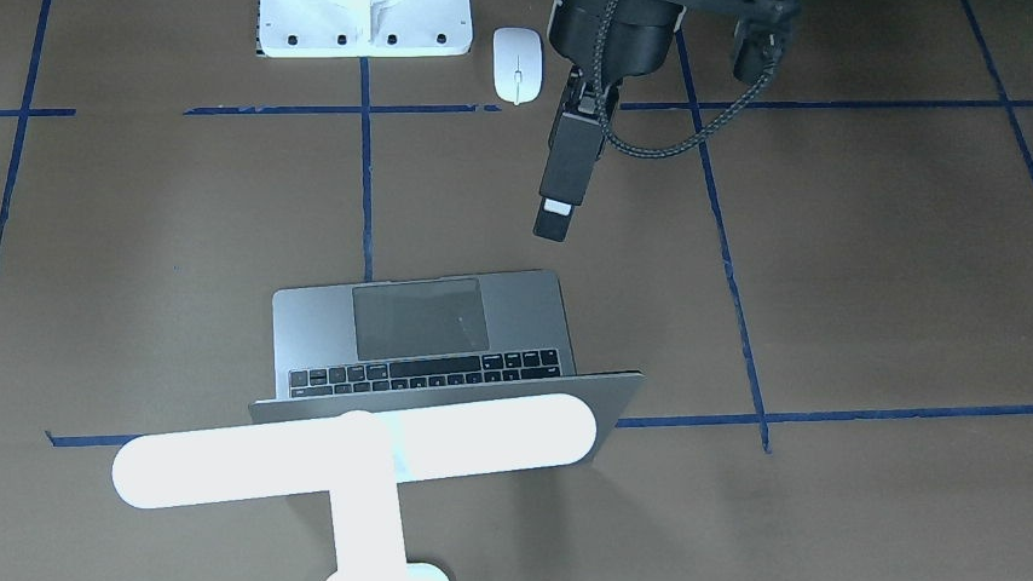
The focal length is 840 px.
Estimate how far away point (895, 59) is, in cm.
106.9
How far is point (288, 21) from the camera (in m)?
1.029
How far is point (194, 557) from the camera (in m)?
0.778
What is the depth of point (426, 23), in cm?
103.9
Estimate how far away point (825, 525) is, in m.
0.815
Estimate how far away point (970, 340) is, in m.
0.911
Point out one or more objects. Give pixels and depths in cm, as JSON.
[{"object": "grey laptop", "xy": [346, 349], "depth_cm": 86.0}]
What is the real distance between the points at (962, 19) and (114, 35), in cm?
109.5
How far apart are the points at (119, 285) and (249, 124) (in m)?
0.246
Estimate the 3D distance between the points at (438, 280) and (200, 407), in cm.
28.1
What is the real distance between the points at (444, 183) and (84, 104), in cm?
43.3
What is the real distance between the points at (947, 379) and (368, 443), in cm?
71.8
